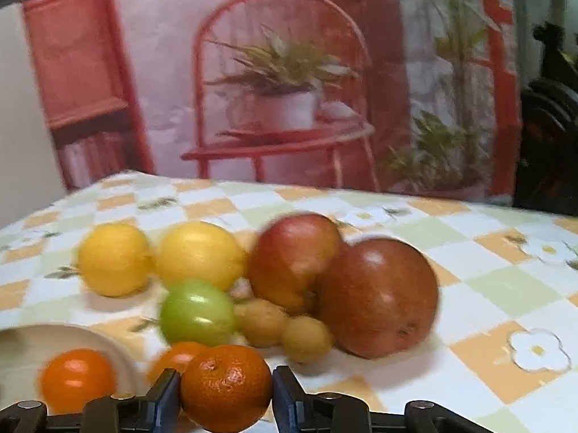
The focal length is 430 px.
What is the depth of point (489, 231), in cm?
32.5
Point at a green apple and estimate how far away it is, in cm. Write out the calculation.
Pixel: (196, 312)
Endpoints: (160, 310), (234, 314)
Apparent size = sqrt((234 - 160)^2 + (314 - 310)^2) = 74 px
Real size: about 4.1 cm
Depth = focal length * real size / apparent size = 430 * 4.1 / 74 = 23.8 cm
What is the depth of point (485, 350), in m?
0.20
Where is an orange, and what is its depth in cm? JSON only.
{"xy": [224, 392], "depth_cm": 13.3}
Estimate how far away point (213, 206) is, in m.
0.47
